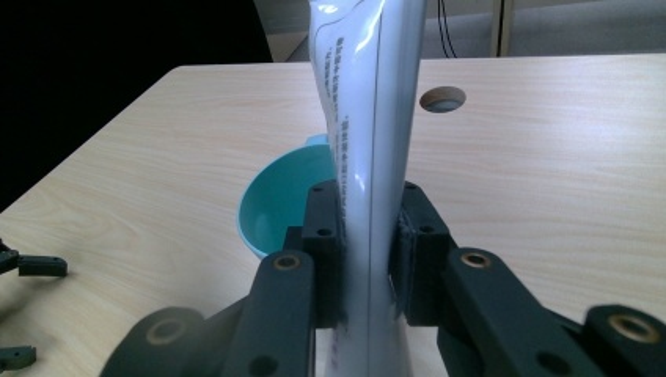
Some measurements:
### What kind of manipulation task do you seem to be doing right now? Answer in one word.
Grasping

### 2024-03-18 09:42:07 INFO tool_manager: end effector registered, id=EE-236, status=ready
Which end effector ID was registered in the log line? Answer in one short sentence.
The registered end effector ID is EE-236.

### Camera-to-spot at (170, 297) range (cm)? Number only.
30.5

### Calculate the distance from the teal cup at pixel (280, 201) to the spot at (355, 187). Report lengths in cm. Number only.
16.1

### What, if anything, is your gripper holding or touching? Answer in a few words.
A white tube with printed text.

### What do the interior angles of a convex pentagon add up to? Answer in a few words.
540 degrees

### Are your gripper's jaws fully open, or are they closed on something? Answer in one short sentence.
The jaws are closed on something.

